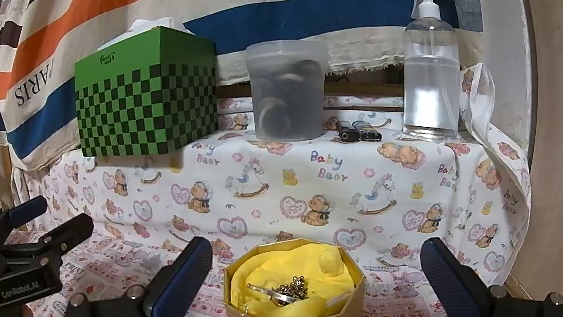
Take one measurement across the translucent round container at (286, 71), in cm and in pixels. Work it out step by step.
Actual size ≈ 7.7 cm
Edges: (251, 93), (323, 88)
Size in the image = √((323 - 251)² + (93 - 88)²) = 72 px
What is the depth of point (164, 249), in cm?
28.0
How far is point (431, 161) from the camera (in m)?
0.23
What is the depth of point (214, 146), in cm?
24.3
